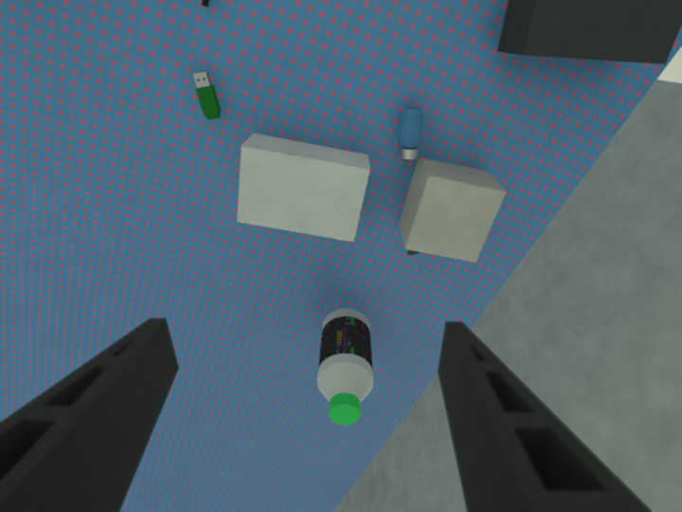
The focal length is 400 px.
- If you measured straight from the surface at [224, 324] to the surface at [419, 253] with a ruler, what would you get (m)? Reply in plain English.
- The actual distance between the surface at [224, 324] and the surface at [419, 253] is close to 0.251 meters.
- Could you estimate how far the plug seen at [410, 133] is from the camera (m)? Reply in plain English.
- The plug seen at [410, 133] lies at roughly 0.350 meters from the camera.
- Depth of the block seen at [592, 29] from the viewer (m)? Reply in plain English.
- The depth of the block seen at [592, 29] is 0.277 meters.
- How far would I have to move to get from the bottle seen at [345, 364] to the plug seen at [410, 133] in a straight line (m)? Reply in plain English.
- The distance from the bottle seen at [345, 364] to the plug seen at [410, 133] is 0.228 meters.
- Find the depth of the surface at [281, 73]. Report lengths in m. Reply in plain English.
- The camera's distance to the surface at [281, 73] comes out to 0.348 meters.
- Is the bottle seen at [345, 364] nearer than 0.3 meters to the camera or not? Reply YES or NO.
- NO
